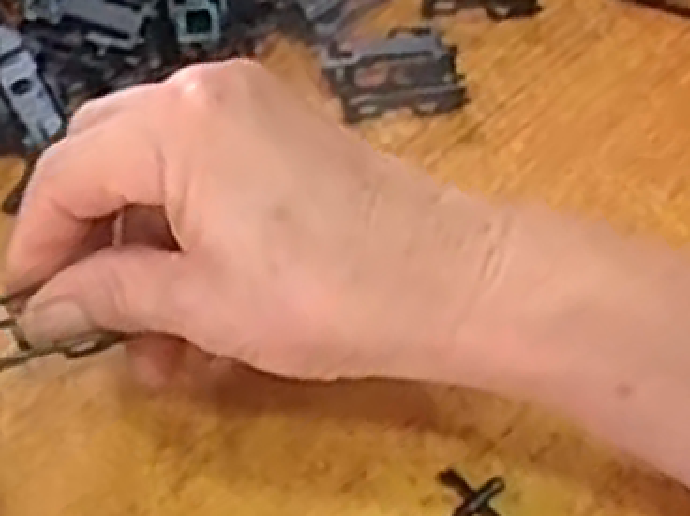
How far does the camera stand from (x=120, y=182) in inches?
12.49

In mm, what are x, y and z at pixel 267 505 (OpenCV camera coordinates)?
(-21, 67, 354)

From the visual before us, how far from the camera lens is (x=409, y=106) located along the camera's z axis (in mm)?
423

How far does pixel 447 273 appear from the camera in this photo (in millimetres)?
300

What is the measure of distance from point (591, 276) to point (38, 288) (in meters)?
0.144

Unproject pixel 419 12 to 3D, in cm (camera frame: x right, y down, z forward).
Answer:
(2.5, -8.3, 44.4)

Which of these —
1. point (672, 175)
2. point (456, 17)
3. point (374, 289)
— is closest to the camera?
point (374, 289)

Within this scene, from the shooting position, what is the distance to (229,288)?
1.015 feet

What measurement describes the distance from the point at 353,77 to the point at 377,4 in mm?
37

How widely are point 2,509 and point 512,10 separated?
22.9cm

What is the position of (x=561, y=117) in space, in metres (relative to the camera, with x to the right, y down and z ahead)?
(0.069, -0.045, 0.417)

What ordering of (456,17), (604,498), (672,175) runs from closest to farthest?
(604,498) < (672,175) < (456,17)

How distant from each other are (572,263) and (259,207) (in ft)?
0.243

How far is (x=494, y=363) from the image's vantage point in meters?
0.305

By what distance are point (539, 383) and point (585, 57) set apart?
160 millimetres

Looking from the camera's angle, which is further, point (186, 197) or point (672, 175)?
point (672, 175)

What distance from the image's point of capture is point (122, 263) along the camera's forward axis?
1.092 ft

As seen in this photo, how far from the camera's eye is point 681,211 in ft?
1.290

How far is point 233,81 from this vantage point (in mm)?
309

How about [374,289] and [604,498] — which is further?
[604,498]

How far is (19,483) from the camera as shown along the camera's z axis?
14.33 inches

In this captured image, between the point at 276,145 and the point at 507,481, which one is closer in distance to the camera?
the point at 276,145

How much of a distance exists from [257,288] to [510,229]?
0.061m
